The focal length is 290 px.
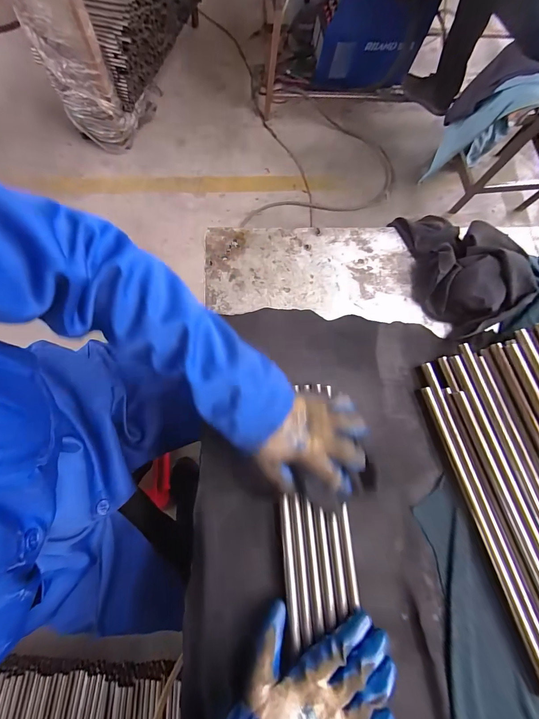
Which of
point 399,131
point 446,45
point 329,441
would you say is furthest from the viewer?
point 399,131

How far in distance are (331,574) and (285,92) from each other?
182.5 centimetres

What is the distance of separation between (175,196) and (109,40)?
545 mm

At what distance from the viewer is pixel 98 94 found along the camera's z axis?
102.6 centimetres

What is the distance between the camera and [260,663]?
1.053 feet

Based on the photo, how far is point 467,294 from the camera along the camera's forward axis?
452 mm

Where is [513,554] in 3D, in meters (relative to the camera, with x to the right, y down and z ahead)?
(0.295, 0.233, 0.413)

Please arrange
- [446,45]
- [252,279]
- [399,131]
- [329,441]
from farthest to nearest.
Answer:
[399,131]
[446,45]
[252,279]
[329,441]

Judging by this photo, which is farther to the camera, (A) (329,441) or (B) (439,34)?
(B) (439,34)

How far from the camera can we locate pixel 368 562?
38.8 cm

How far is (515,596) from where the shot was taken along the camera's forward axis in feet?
1.337

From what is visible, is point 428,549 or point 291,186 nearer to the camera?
point 428,549

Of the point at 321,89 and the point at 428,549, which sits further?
the point at 321,89

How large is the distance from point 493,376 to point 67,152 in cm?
174.0

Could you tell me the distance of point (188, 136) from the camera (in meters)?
1.325

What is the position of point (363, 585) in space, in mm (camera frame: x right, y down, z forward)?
(107, 262, 382)

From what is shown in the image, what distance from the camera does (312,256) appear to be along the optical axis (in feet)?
1.544

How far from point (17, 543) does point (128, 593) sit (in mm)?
315

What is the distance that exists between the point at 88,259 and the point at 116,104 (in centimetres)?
135.2

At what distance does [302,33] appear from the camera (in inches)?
55.48

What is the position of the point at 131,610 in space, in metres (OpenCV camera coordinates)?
(-0.226, 0.395, 0.481)

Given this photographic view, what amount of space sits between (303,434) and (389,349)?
208mm

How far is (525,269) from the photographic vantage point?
457 mm
